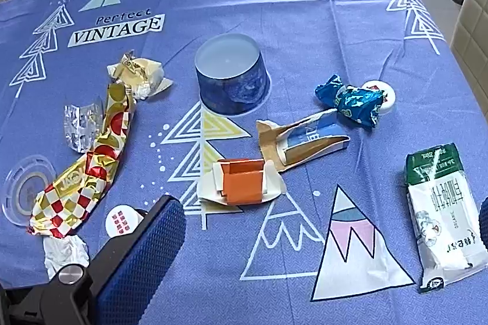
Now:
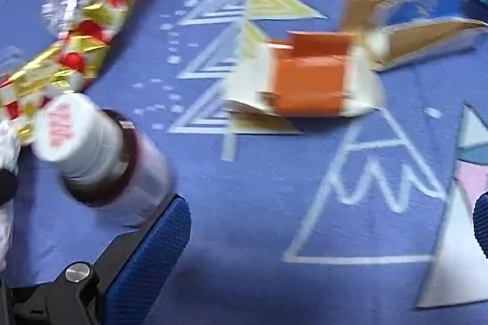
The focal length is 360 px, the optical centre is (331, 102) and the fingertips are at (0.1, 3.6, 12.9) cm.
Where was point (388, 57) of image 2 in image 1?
[287, 164]
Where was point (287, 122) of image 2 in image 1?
[234, 206]
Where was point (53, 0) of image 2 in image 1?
[67, 122]
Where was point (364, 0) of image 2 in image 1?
[271, 131]
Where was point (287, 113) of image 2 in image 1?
[233, 203]
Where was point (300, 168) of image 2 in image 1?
[244, 231]
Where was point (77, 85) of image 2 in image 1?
[101, 187]
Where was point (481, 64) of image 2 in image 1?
[349, 159]
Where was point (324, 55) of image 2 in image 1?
[249, 171]
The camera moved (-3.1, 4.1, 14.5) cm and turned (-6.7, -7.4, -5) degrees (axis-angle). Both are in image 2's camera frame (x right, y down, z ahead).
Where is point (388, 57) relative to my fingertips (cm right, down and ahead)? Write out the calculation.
Same point in image 1: (287, 164)
Lens distortion: small
Without the rotation = (287, 164) rotated by (6.7, 7.4, 5) degrees = (331, 119)
Parallax in y = 119 - 57 = 62 px
Pixels from centre = 119 - 102 = 17 px
Depth = (focal length · move down - pixels from centre · move ahead) / parallax = (360 · 4.1 - 17 · 14.5) / 62 = (1476 - 246.5) / 62 = 1229.5 / 62 = 19.8 cm
Right of the camera = (x - centre x) · depth / focal length = (388 - 331) · 19.8 / 360 = 3.1 cm
Down from the camera = (y - centre y) · depth / focal length = (57 - 102) · 19.8 / 360 = -2.5 cm
Offset = (right, down, depth) - fingertips = (3.1, -2.5, 19.8) - (0.1, 3.6, 12.9) = (3.0, -6.1, 6.9) cm
Between the fingers? no
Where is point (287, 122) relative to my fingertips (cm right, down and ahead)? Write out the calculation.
Same point in image 1: (234, 206)
Lens distortion: too large to triangulate
Depth by eye ≈ 18.4 cm
Right of the camera = (x - centre x) · depth / focal length = (287 - 331) · 18.4 / 360 = -2.2 cm
Down from the camera = (y - centre y) · depth / focal length = (122 - 102) · 18.4 / 360 = 1.0 cm
Offset = (right, down, depth) - fingertips = (-2.2, 1.0, 18.4) - (0.1, 3.6, 12.9) = (-2.3, -2.6, 5.5) cm
Between the fingers? no
